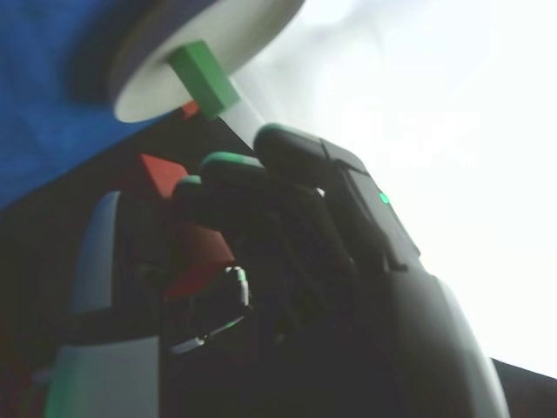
> Given 20 centimetres, is the spot at (369, 83) nearer the camera than that?
A. No B. Yes
A.
> depth from camera for the spot at (130, 140)
A. 86.9 centimetres B. 41.1 centimetres
B.
> Work out whether the spot at (260, 20) or the spot at (330, 20) is the more distant one.
A. the spot at (260, 20) B. the spot at (330, 20)
B.
